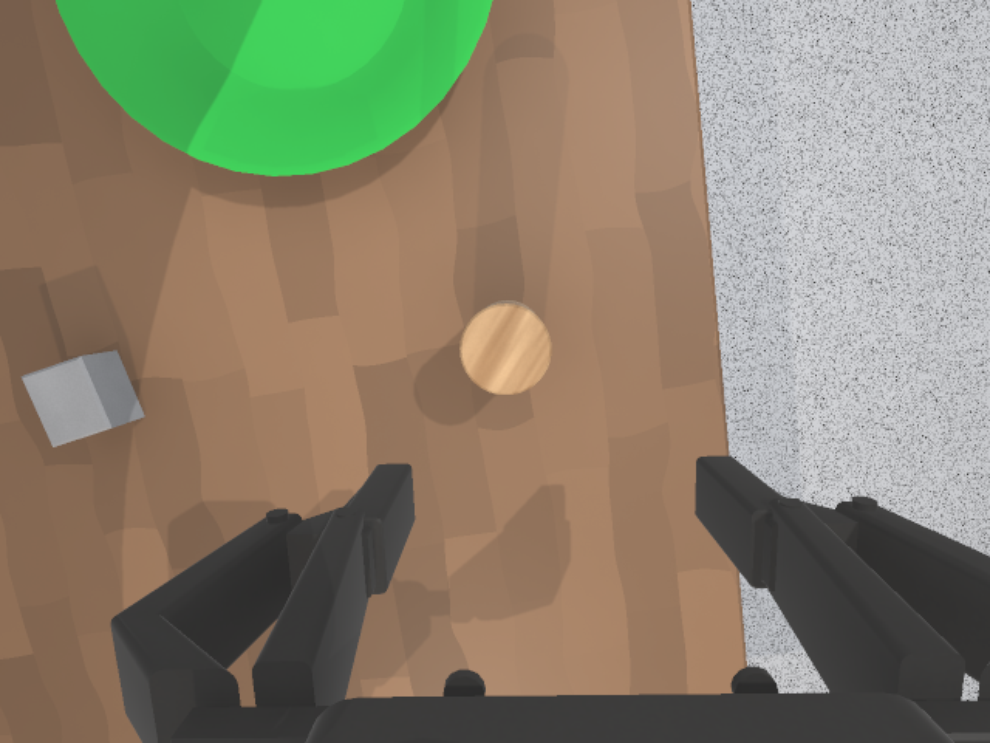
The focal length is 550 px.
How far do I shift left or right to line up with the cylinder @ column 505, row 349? Left: 0.014 m
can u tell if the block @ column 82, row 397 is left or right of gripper Left
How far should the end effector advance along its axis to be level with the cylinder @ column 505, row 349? 0.033 m
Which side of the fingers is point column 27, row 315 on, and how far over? Left: 0.225 m
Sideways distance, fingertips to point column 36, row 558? Left: 0.235 m
